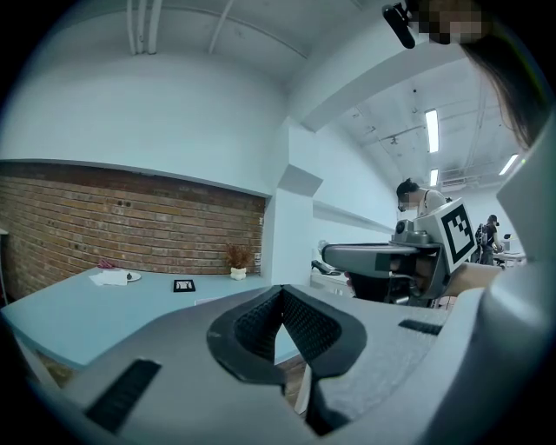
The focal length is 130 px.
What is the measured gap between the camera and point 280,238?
1039mm

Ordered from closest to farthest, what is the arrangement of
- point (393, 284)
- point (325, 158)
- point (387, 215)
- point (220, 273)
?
point (393, 284)
point (220, 273)
point (325, 158)
point (387, 215)

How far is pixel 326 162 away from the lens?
160.6cm

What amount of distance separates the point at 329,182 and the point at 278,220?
98.7 cm

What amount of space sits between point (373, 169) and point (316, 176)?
271.2cm

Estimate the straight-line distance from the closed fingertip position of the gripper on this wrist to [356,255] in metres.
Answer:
0.08

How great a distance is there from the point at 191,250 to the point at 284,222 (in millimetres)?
748

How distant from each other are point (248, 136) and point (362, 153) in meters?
2.71

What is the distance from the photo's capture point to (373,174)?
2.65 meters

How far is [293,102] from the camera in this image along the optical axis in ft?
4.01

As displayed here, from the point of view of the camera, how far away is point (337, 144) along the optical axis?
1.86 meters

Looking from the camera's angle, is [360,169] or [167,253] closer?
[167,253]

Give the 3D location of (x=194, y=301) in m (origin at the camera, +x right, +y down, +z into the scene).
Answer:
(-0.383, 0.360, 0.478)

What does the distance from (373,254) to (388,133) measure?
3.30 metres

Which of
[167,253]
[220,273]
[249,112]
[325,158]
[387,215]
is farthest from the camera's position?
[387,215]

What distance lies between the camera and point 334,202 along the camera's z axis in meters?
1.58

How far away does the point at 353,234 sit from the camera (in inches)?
83.72

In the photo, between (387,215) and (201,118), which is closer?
(201,118)

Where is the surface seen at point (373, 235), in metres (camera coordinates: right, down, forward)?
(2.205, 0.317, 2.687)

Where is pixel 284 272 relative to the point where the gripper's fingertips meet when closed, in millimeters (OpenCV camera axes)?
(37, 362, 917)

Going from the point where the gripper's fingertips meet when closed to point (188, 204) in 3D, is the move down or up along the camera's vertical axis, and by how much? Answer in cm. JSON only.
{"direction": "up", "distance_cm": 17.9}

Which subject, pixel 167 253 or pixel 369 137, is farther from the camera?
pixel 369 137

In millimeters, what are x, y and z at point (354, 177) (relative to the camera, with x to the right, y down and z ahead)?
(1287, -755, 2016)

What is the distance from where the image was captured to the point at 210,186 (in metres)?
0.95

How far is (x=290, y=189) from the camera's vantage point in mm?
1133

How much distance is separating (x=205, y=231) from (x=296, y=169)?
859 millimetres

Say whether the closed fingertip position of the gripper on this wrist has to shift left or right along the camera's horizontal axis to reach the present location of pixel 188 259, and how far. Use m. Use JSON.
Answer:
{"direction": "left", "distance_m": 0.661}
